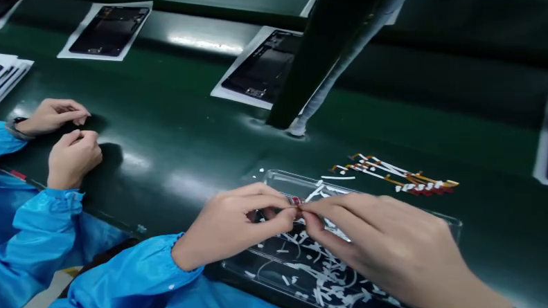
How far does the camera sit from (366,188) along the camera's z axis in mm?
430

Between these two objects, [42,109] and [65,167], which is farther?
[42,109]

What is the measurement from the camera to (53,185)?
0.26 meters

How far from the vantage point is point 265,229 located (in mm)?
215

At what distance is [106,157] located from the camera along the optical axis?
372 millimetres

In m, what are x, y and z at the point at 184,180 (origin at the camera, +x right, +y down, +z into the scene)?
(-0.159, 0.063, 0.368)

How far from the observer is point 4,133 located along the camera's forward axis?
0.28 m

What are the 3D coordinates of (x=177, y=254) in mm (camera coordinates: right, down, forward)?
(-96, 141, 200)

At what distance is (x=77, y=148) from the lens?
0.933ft

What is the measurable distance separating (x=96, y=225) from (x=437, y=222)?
62.8 centimetres

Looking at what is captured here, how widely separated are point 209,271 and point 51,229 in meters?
0.28

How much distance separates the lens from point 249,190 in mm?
239

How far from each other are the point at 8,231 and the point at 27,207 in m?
0.14

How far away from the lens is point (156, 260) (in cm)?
19.4

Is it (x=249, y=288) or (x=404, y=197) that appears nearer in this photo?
(x=249, y=288)

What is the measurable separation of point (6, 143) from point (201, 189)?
0.44m

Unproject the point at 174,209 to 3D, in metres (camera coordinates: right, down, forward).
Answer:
(-0.165, 0.128, 0.336)

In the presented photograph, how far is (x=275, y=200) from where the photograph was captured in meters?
0.23

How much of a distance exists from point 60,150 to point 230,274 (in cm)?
39.3

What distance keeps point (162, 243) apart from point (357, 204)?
206 mm
